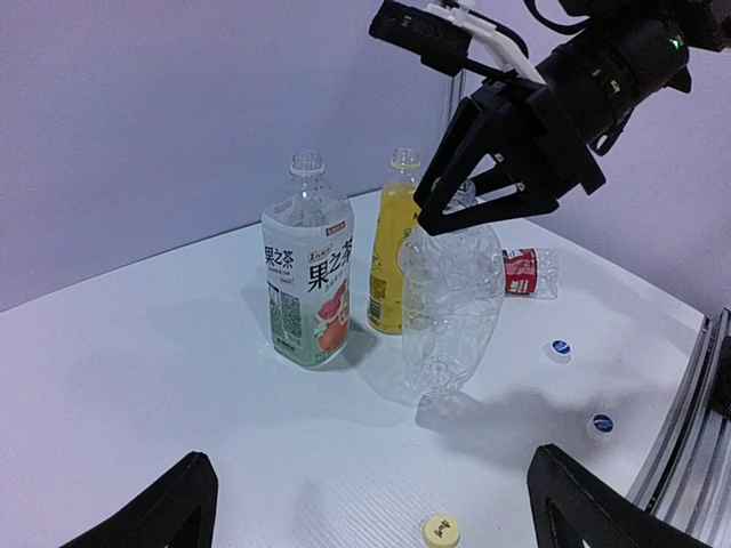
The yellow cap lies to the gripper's right.
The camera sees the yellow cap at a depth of 26.0 cm.
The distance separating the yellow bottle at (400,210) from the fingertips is 33.4 cm.
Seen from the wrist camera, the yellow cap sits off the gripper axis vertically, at 21.3 cm down.
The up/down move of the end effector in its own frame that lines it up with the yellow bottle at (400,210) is 3.4 cm down.
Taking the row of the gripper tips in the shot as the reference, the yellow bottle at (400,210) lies above it.
